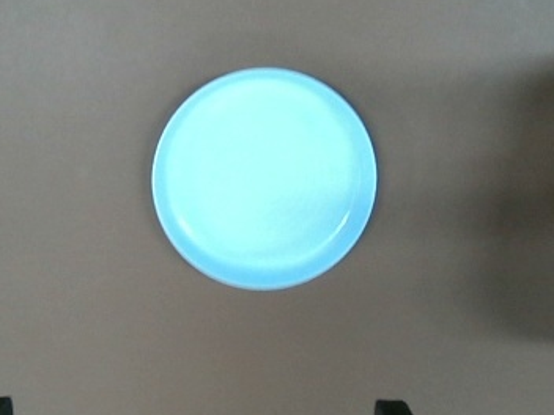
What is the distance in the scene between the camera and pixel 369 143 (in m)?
0.50

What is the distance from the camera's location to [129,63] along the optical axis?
1.617 feet

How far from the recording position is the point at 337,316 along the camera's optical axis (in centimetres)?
56.0

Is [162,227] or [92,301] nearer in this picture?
[162,227]

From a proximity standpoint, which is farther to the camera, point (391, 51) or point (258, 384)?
point (258, 384)

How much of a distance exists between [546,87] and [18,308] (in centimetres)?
49.8

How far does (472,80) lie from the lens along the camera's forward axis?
1.687 ft

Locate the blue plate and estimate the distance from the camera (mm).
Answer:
(263, 179), 518 mm

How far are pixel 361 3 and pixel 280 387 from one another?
13.70 inches

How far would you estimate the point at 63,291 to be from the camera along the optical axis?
53.8 centimetres

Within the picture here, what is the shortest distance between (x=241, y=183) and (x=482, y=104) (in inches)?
8.30

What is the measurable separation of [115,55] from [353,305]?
30.0 cm

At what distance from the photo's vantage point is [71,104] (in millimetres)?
498

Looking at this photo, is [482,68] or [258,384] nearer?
[482,68]

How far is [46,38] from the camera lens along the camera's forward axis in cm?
48.4

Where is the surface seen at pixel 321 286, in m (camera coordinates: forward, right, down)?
(0.551, 0.039, 0.071)

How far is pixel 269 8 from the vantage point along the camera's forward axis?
1.606 feet

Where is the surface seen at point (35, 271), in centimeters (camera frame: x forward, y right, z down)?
(53.2, -21.7, 5.7)
